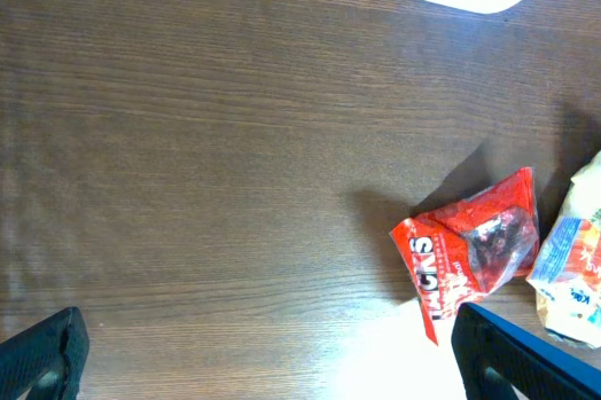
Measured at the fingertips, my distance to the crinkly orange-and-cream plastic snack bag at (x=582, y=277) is 35.4 cm.
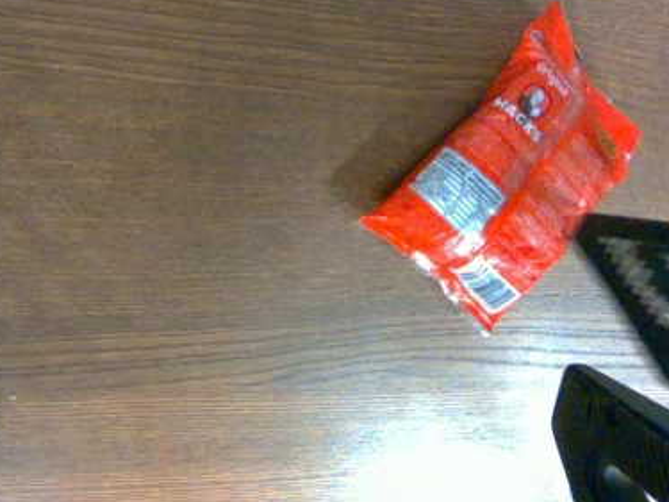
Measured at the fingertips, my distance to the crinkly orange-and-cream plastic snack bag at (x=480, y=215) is 24.4 cm.
